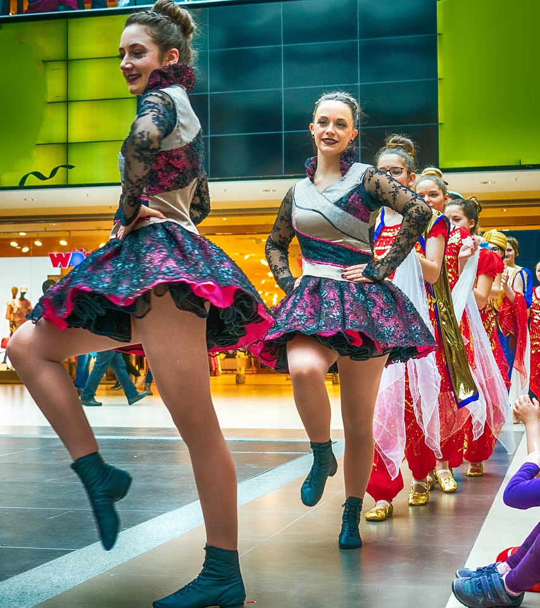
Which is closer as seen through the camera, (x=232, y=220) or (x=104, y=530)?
(x=104, y=530)

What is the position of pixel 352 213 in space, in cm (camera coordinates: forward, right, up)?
(295, 30, 33)

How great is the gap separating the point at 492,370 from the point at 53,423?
10.7 feet

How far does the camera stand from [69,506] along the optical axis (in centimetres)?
375

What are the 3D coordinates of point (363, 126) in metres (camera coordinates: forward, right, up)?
(15.34, 1.77, 3.37)

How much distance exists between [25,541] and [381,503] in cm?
149

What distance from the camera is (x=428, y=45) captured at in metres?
15.1

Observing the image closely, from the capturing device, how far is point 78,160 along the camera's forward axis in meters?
16.5

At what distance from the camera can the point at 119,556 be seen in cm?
279

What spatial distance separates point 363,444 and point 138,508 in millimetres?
1216

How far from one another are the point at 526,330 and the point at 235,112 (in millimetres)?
9420

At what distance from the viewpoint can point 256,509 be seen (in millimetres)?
3637

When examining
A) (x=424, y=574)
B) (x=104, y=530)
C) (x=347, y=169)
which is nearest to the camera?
(x=104, y=530)

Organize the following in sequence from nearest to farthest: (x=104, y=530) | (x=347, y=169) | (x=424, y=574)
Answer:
1. (x=104, y=530)
2. (x=424, y=574)
3. (x=347, y=169)

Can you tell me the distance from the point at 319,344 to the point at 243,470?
2.17m

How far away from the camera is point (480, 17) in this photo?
14570 mm

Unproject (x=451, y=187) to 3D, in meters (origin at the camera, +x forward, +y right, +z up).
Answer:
(16.22, 3.66, 2.35)

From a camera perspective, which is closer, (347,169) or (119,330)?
(119,330)

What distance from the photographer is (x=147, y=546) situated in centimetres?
293

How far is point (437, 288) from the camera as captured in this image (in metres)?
4.04

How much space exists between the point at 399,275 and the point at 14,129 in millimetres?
14481

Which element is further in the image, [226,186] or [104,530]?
[226,186]

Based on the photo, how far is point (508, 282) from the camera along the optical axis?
8.42 m
